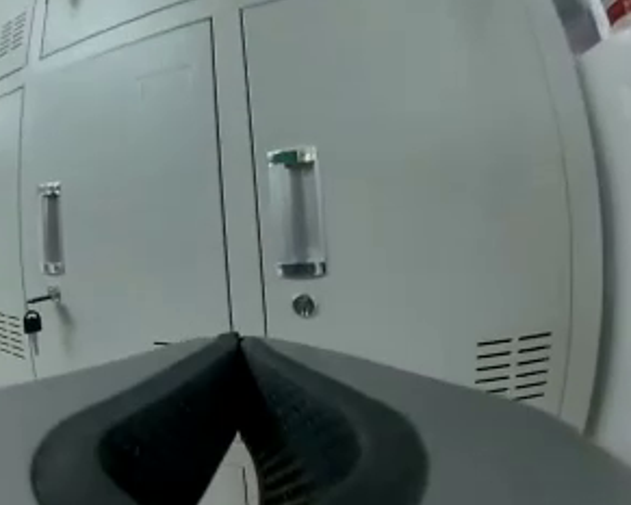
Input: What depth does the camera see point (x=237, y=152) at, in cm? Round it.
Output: 27 centimeters
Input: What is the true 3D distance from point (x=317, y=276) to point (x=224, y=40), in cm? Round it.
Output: 23 centimeters
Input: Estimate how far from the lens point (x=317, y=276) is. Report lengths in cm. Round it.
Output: 28 centimeters
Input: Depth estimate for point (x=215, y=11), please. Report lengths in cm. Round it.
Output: 25 centimeters
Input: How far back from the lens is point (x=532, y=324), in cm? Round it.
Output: 27 centimeters
